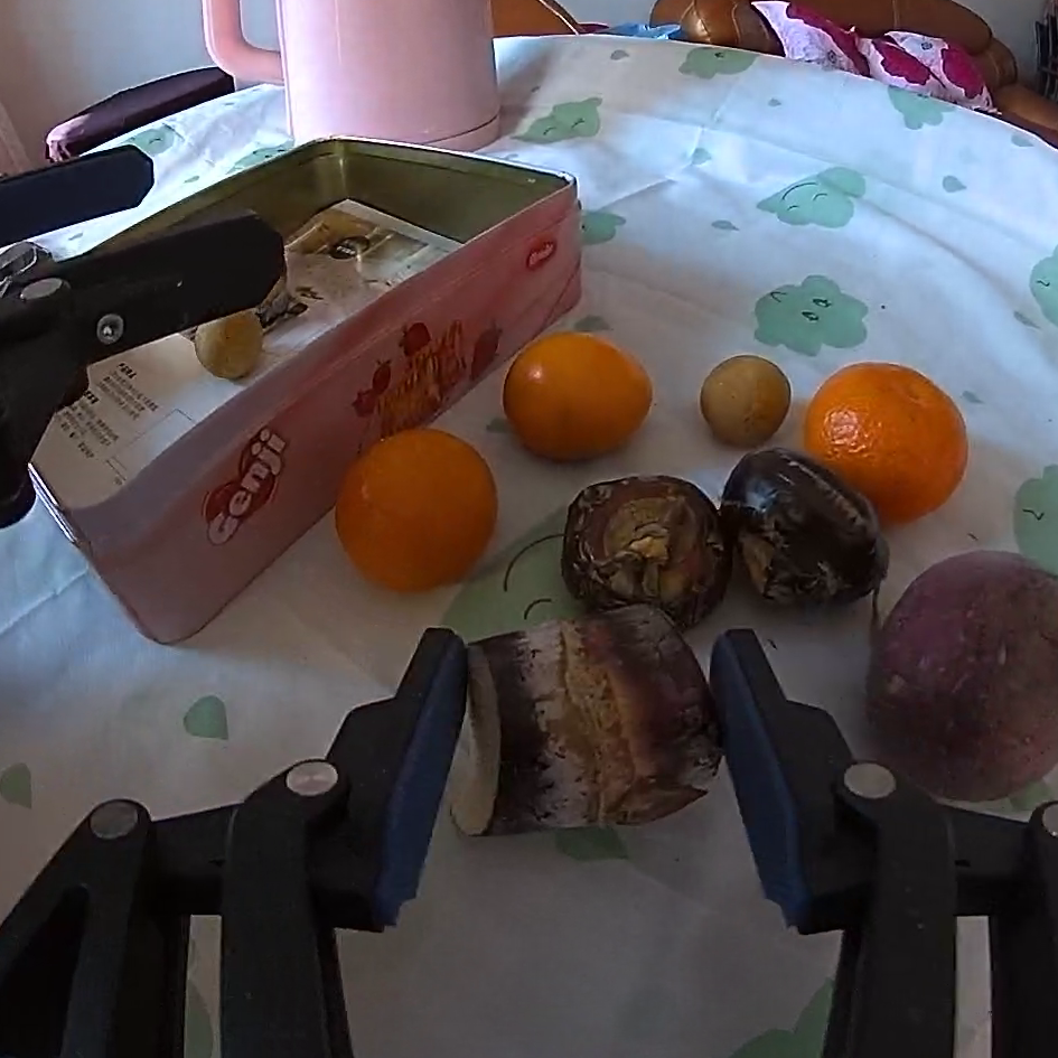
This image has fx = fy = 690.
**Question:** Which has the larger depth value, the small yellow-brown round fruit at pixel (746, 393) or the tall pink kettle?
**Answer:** tall pink kettle

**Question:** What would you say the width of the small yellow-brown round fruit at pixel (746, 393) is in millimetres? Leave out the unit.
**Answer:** 27

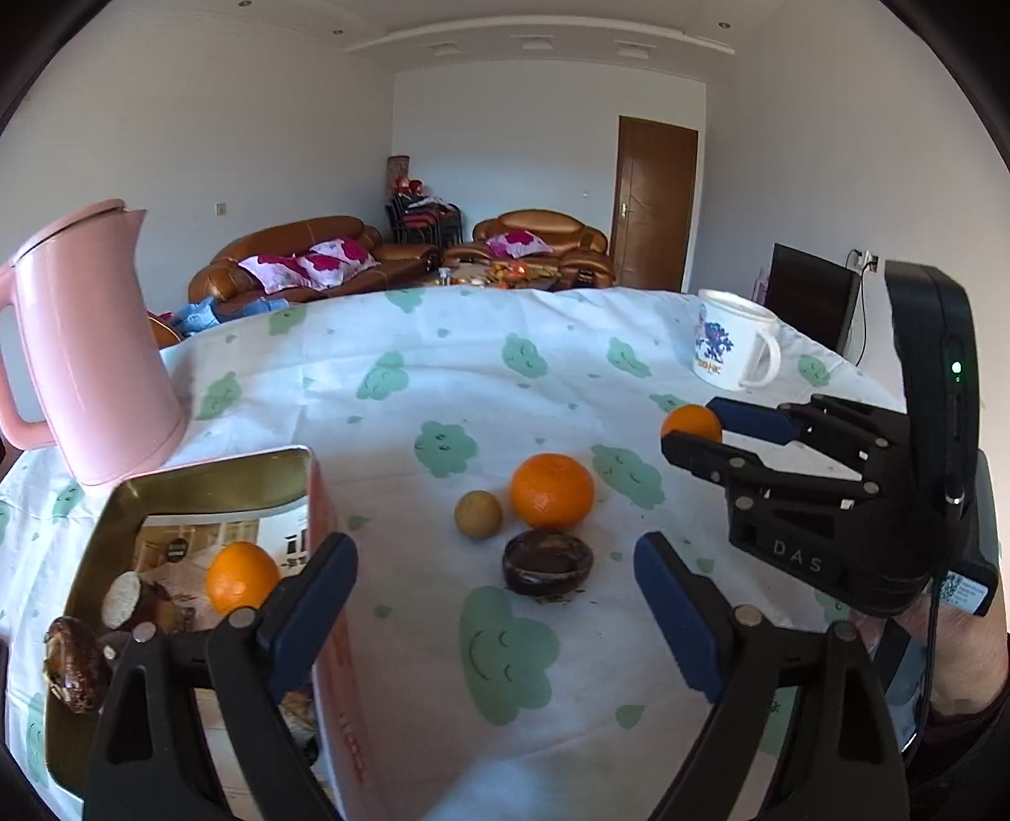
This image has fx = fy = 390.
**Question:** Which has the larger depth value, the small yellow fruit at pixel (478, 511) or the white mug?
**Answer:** white mug

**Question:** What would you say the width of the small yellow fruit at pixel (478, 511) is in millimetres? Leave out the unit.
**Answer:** 25

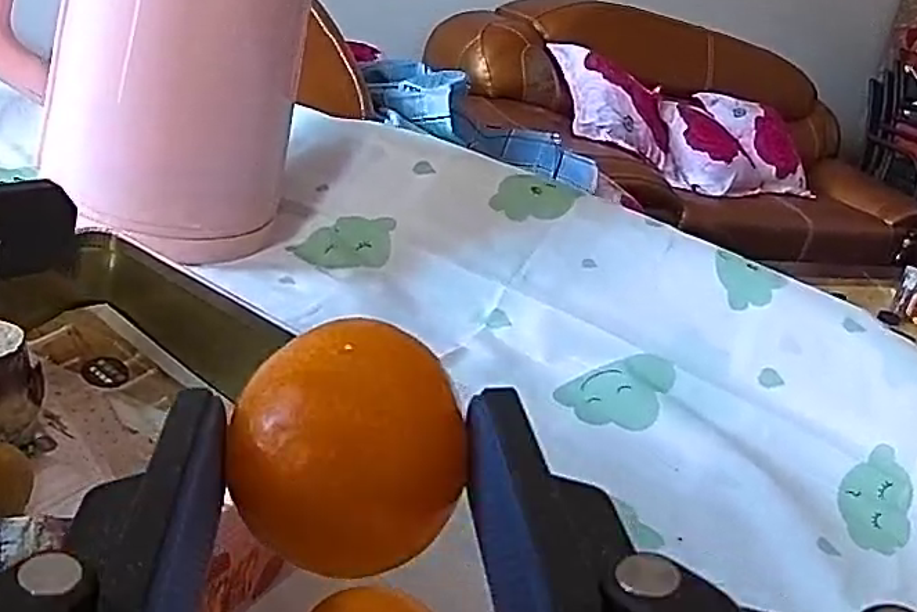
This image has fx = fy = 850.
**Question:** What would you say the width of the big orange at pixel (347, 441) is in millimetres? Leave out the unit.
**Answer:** 34

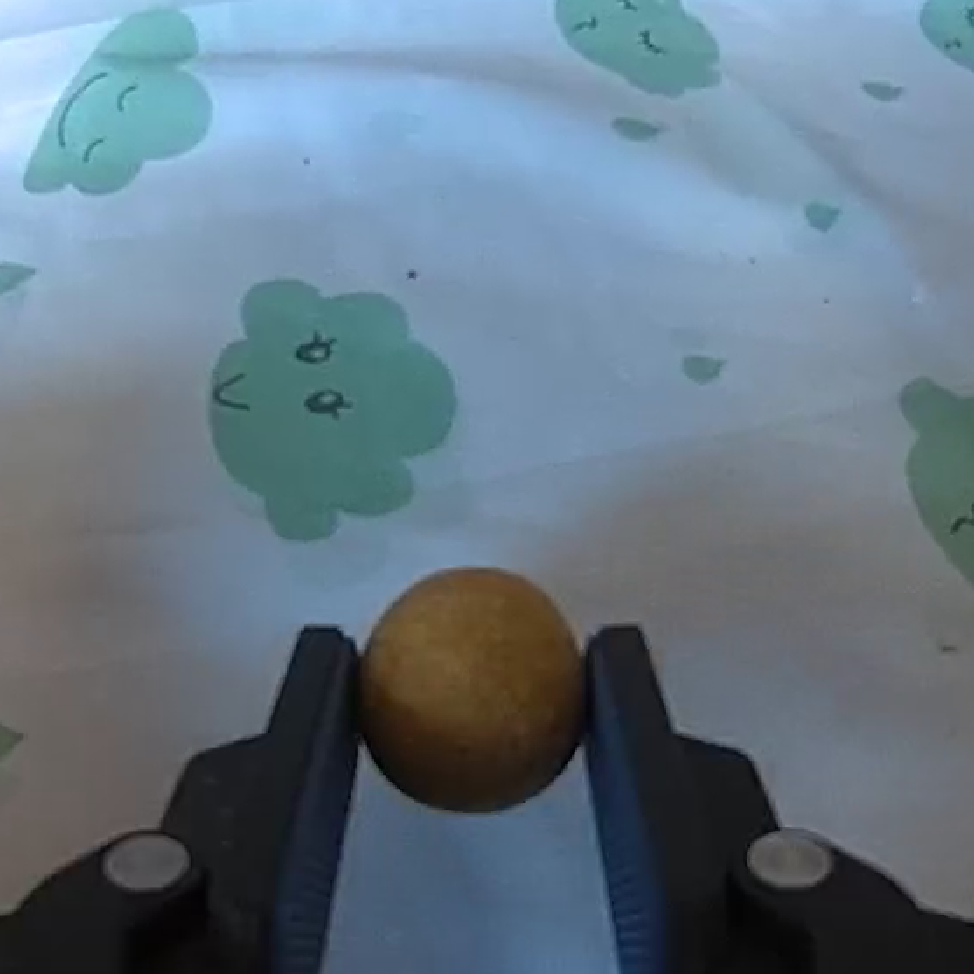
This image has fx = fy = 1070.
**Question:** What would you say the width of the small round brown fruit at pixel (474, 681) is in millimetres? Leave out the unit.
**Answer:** 23

